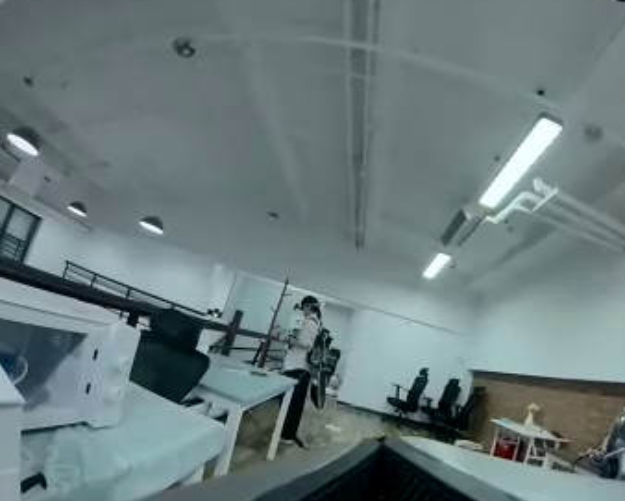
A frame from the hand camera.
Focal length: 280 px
The point at x=500, y=416 has a depth from the camera of 3.0 meters.
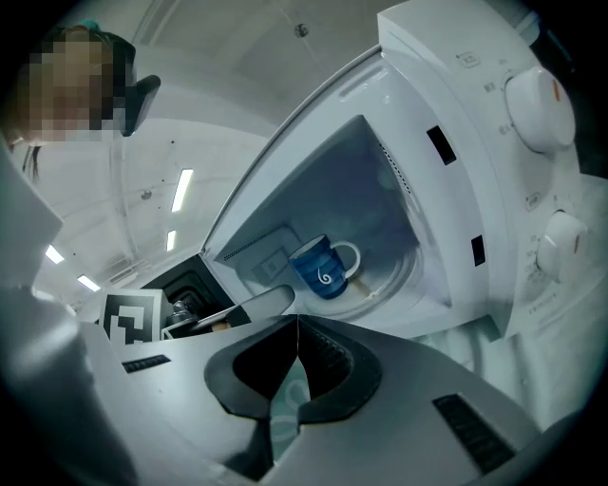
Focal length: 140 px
The point at x=399, y=266 has a depth from the camera of 0.2 meters.
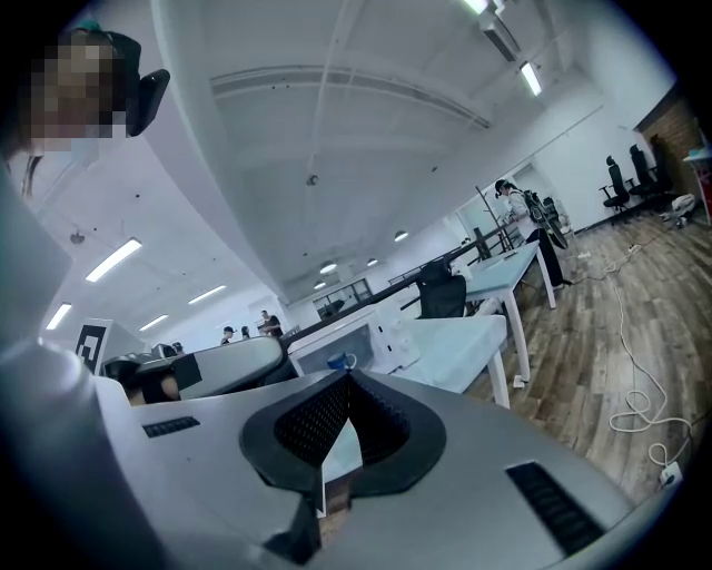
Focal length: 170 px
The point at x=314, y=359 has a depth from the camera of 0.6 meters.
